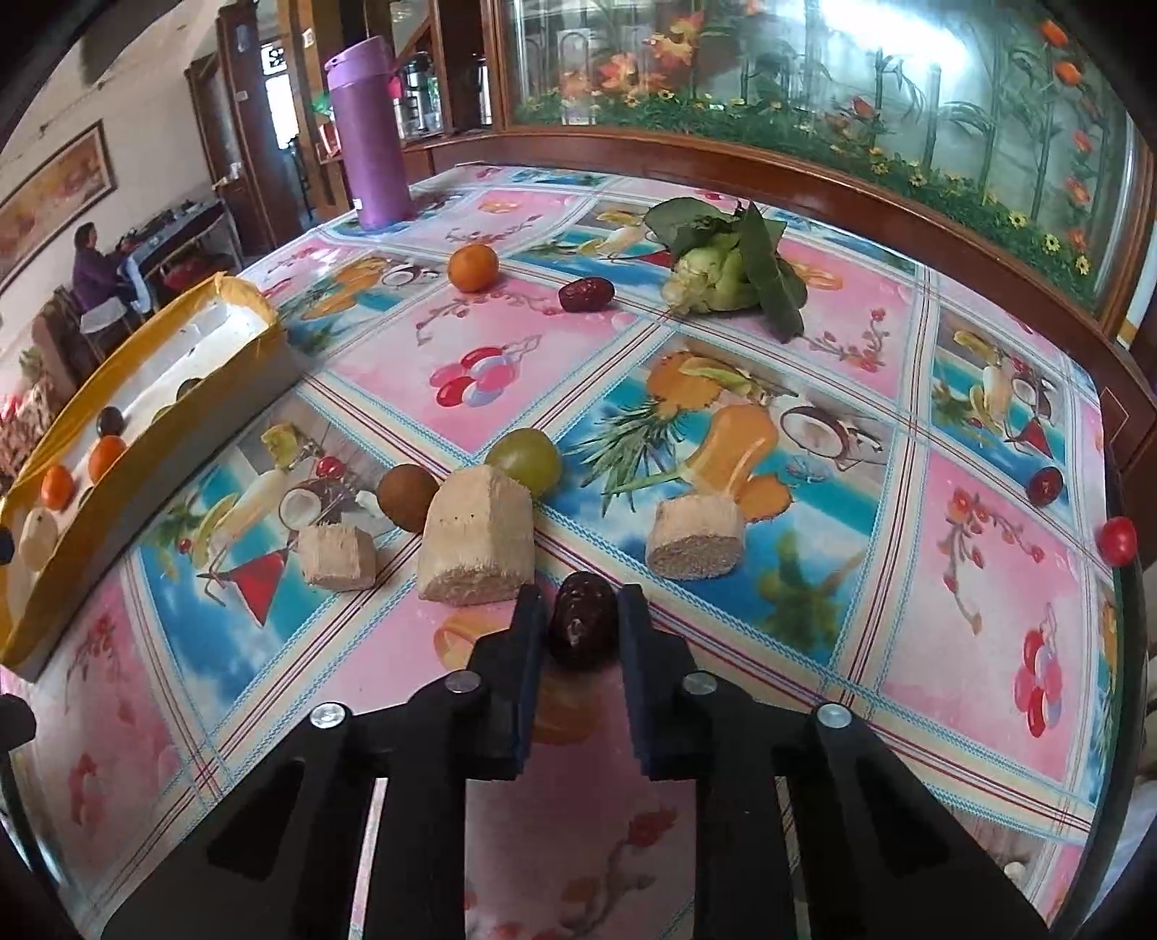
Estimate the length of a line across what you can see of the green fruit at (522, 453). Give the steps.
True span: about 2.3 cm
Opposite edges: (501, 438), (558, 478)
Apparent span = sqrt((558 - 501)^2 + (478 - 438)^2) = 70 px
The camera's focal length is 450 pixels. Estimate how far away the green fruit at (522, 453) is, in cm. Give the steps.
Distance = focal length * true span / apparent span = 450 * 2.3 / 70 = 14.8 cm
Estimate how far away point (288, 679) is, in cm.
11.3
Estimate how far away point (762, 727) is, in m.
0.063
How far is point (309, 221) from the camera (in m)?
3.140
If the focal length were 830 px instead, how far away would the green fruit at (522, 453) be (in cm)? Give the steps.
Distance = focal length * true span / apparent span = 830 * 2.3 / 70 = 27.3 cm
